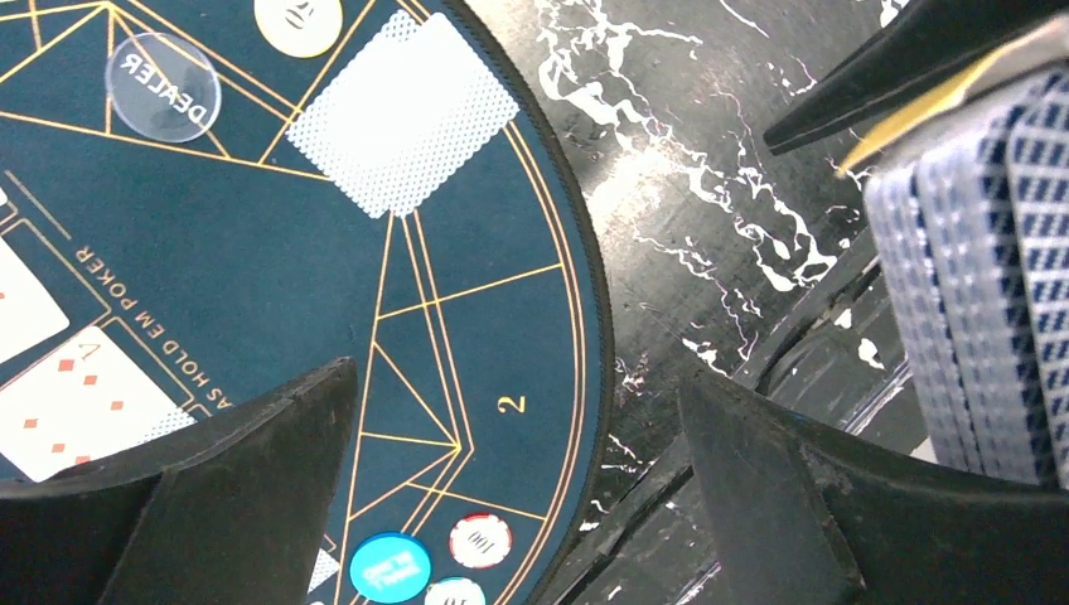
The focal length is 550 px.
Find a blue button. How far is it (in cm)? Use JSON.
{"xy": [391, 560], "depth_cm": 34.3}
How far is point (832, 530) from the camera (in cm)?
7.7
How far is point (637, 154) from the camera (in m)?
0.308
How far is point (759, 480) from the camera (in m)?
0.100
